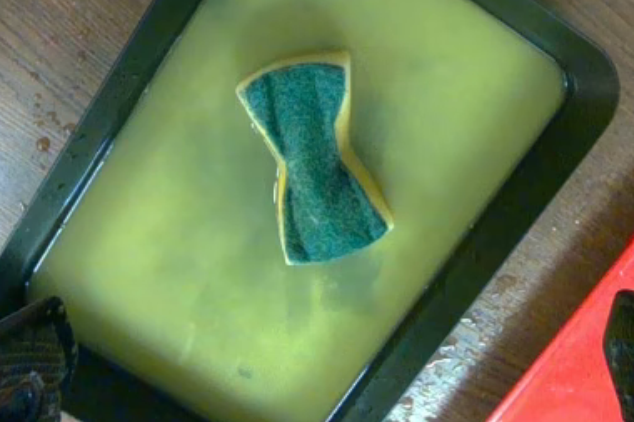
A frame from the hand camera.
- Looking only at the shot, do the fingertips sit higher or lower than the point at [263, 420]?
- higher
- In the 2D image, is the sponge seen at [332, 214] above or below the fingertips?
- above
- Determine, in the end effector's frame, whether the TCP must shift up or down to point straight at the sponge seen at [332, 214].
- down
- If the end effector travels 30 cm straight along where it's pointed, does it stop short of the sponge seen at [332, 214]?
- nope
